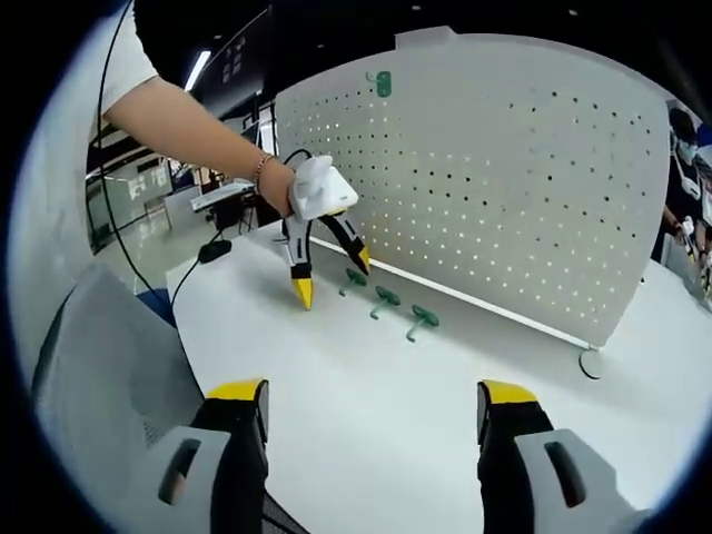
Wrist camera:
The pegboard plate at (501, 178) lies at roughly 23.3 centimetres from the camera.
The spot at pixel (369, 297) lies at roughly 35.8 centimetres from the camera.
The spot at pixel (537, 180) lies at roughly 20.4 centimetres from the camera.
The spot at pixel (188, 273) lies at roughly 43.9 centimetres from the camera.
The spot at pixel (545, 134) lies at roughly 17.0 centimetres from the camera.
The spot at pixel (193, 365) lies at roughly 23.3 centimetres from the camera.
